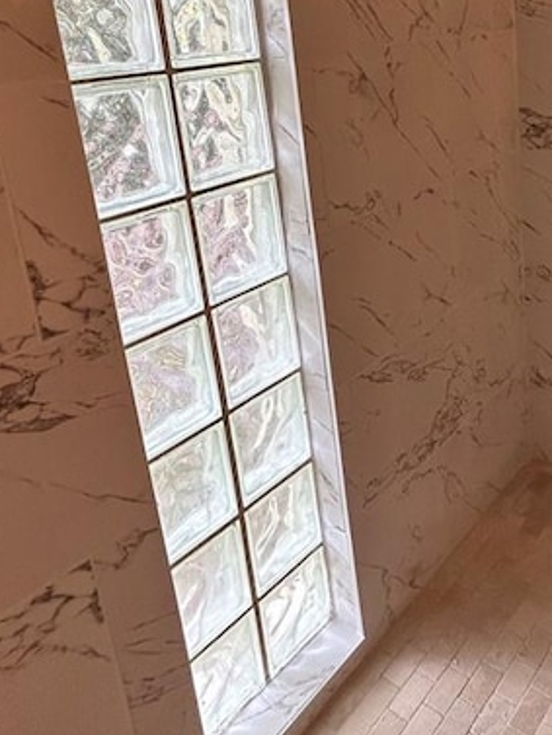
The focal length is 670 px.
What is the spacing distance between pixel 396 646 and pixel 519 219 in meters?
1.20

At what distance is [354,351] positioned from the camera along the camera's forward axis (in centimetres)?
148

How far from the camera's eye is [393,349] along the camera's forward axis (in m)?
1.58

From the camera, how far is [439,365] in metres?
1.74

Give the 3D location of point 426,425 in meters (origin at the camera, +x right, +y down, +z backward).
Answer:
(0.39, 0.13, -1.76)

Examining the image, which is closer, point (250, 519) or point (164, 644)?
point (164, 644)

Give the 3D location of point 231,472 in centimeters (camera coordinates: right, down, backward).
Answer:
(-8, 19, -142)

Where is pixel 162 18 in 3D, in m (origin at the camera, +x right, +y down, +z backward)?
(-0.19, -0.59, -1.03)

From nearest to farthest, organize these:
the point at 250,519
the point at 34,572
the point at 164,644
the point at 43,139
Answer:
the point at 43,139
the point at 34,572
the point at 164,644
the point at 250,519

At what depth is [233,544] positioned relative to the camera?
1.49 m

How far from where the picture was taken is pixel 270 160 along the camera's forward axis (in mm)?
1285

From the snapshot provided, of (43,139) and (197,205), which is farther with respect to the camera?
(197,205)

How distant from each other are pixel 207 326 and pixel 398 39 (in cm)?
75

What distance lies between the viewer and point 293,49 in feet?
3.77

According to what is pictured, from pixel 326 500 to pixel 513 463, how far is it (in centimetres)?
91

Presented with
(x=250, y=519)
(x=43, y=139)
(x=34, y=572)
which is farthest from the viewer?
(x=250, y=519)

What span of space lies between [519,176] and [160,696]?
155 cm

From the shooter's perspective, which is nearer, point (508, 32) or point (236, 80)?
point (236, 80)

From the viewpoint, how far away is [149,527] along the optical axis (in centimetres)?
118

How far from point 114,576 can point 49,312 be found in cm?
44

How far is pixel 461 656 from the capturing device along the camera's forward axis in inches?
69.7

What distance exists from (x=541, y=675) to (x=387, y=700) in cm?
36

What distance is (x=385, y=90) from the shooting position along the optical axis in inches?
52.9
